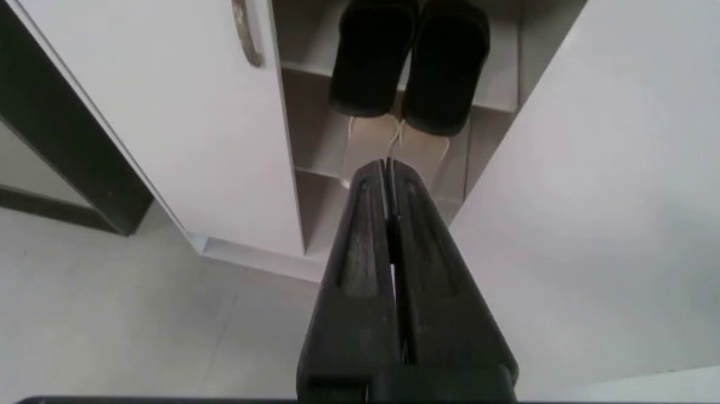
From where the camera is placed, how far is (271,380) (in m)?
0.806

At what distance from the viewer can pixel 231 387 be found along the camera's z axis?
2.658ft

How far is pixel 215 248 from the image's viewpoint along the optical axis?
92.9 cm

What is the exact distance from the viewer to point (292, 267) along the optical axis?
91.0cm
